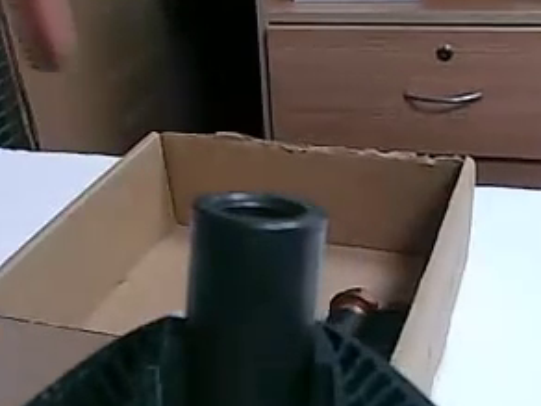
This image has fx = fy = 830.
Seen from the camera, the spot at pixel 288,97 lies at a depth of 123 cm.
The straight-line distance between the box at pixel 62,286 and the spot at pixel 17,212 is 13 cm.
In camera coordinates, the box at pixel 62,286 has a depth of 34 cm.
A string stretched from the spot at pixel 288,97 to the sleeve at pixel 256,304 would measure 112 cm.
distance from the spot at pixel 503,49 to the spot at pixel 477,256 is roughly 77 cm
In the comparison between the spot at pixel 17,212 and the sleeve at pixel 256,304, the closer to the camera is the sleeve at pixel 256,304.
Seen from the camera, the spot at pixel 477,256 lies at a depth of 39 cm.
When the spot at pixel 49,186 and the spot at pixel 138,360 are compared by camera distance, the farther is the spot at pixel 49,186.
